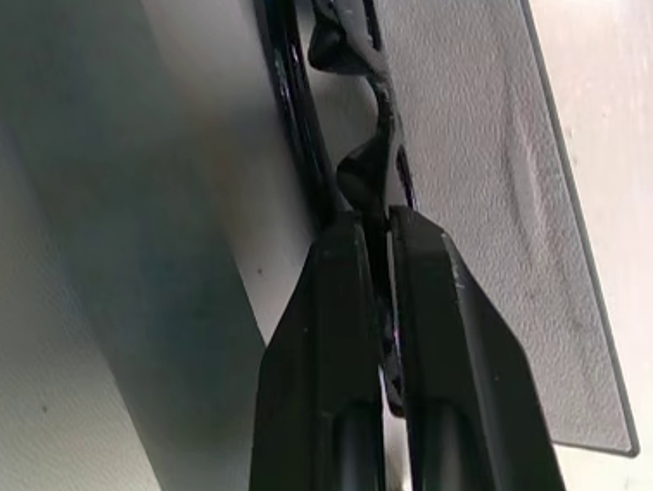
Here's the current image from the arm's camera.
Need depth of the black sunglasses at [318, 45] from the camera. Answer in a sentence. The camera depth at the black sunglasses at [318, 45] is 13.4 centimeters.
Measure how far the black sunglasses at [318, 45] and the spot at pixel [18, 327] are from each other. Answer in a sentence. Between the black sunglasses at [318, 45] and the spot at pixel [18, 327], the distance is 7.7 centimeters.
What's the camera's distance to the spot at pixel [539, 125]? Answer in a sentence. The distance from the camera to the spot at pixel [539, 125] is 13.7 centimeters.
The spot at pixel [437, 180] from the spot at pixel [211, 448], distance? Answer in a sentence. Taking depth into account, the spot at pixel [437, 180] and the spot at pixel [211, 448] are 7.8 centimeters apart.
